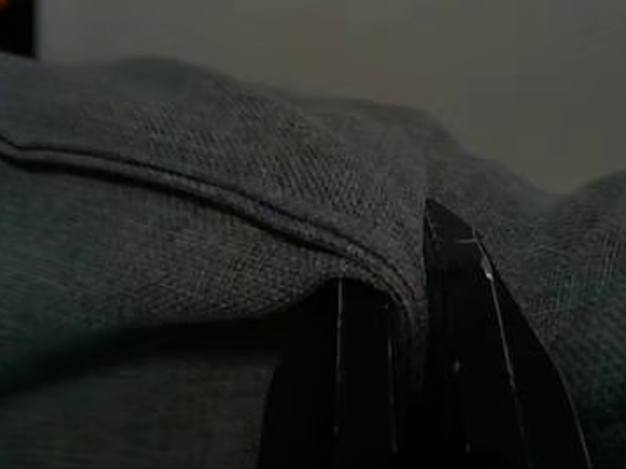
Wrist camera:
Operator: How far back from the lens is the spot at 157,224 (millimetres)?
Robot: 91 millimetres.
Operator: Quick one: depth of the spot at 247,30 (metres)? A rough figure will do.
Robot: 0.33 metres.
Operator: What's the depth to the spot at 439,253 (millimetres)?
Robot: 86 millimetres.
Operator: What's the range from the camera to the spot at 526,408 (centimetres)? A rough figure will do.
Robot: 7 centimetres.
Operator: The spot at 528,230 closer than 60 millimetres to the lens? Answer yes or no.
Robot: No.
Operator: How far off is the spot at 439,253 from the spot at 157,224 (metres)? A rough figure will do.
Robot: 0.03 metres.
